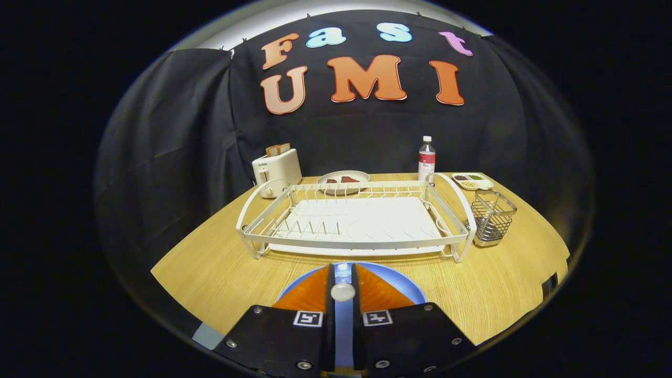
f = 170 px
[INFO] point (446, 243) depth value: 225 millimetres
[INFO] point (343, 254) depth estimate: 299 millimetres
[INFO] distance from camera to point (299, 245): 267 millimetres
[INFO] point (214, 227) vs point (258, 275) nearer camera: Point (258, 275)
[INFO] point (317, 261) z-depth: 294 millimetres
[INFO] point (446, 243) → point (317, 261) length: 226 millimetres
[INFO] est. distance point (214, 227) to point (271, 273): 323 millimetres
